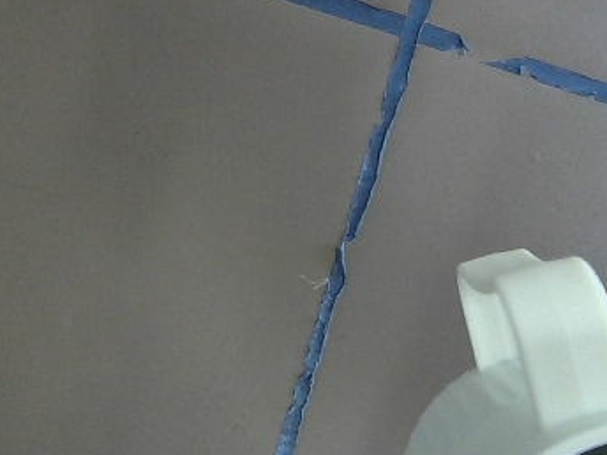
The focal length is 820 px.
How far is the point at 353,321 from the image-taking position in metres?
0.402

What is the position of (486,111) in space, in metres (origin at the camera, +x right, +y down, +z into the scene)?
(0.088, -0.056, 0.390)

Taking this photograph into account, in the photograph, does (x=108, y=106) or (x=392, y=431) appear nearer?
(x=108, y=106)

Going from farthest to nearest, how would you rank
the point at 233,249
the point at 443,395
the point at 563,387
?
the point at 233,249
the point at 443,395
the point at 563,387

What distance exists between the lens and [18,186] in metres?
0.360

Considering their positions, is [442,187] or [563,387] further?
[442,187]

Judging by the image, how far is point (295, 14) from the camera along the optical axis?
0.364 metres

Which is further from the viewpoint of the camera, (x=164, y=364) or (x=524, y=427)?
(x=164, y=364)

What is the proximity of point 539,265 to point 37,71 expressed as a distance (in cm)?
25.8

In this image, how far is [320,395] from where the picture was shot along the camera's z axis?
40.7 centimetres

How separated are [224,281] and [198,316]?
20 mm

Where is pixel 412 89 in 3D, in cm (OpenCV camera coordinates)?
(5.1, -6.5, 38.1)

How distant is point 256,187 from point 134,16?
0.300 ft

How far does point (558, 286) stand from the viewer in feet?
0.498

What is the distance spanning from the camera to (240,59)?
364 mm

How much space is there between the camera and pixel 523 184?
40.2cm

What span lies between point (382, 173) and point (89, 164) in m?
0.132

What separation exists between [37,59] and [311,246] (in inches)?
5.70

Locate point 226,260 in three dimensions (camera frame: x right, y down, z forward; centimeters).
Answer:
(-3.5, 1.5, 38.3)

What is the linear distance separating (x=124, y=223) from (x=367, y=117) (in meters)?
0.120

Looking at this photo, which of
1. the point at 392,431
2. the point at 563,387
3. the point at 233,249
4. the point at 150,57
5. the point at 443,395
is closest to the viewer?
the point at 563,387

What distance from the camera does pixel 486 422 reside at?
174 millimetres

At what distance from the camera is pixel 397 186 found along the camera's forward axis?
1.282 ft
